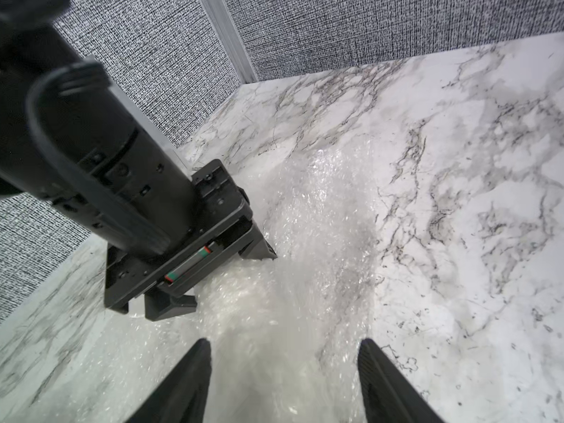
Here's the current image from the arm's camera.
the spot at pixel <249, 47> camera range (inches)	24.3
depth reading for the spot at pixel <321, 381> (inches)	6.3
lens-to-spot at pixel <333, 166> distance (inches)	11.1
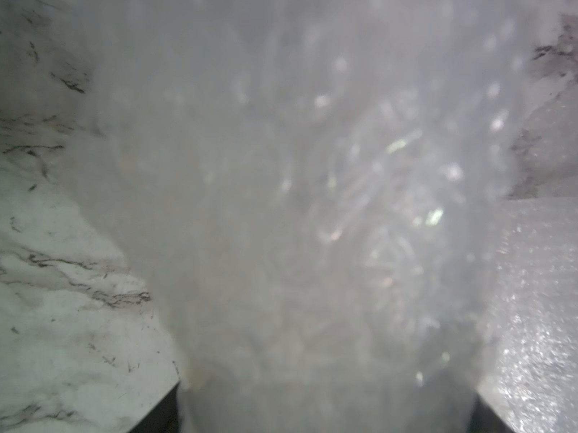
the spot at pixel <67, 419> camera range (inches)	6.9
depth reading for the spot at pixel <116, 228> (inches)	6.0
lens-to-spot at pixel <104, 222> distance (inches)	6.0
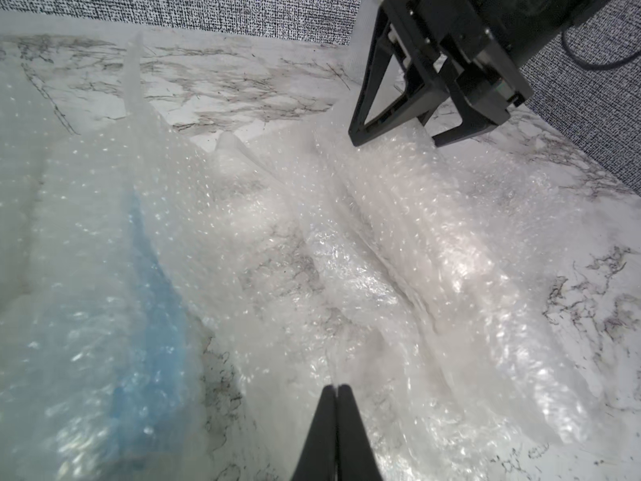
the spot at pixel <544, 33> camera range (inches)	5.8
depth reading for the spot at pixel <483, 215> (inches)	11.1
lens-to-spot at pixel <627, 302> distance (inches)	9.8
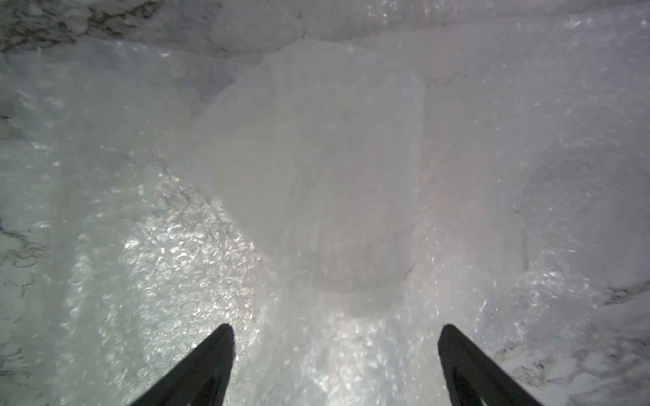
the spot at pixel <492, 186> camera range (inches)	7.2
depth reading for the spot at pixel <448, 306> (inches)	8.3
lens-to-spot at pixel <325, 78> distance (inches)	5.8
